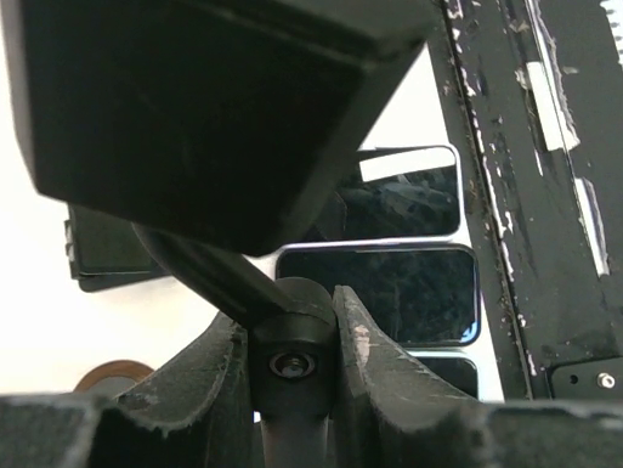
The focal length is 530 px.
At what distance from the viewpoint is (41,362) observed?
43.3 centimetres

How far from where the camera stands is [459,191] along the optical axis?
0.391 m

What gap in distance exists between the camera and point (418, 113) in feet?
1.353

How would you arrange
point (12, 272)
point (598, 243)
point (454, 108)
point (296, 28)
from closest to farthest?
point (296, 28) → point (598, 243) → point (454, 108) → point (12, 272)

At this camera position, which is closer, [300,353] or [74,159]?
[74,159]

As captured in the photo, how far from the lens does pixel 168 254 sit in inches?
3.97

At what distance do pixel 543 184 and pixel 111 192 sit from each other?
377mm

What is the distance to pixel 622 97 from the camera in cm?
38.9

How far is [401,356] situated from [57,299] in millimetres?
412

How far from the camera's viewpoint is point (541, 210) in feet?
1.281

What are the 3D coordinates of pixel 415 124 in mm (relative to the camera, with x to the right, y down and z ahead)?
(82, -86, 412)

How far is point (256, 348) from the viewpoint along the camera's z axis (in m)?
0.108

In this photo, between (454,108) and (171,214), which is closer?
(171,214)

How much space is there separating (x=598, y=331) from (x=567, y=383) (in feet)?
0.142

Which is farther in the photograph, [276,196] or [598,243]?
[598,243]

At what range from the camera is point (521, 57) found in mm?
404

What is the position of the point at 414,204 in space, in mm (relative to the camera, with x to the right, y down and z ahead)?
(77, -22, 396)

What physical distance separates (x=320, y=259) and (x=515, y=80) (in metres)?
0.203

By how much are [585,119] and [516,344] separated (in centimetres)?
17.4

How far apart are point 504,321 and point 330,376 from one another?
0.310 meters

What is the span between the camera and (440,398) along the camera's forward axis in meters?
0.074

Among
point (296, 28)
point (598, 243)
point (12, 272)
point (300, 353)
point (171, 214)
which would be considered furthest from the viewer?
point (12, 272)

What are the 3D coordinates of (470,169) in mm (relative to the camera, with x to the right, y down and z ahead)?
(122, -49, 404)
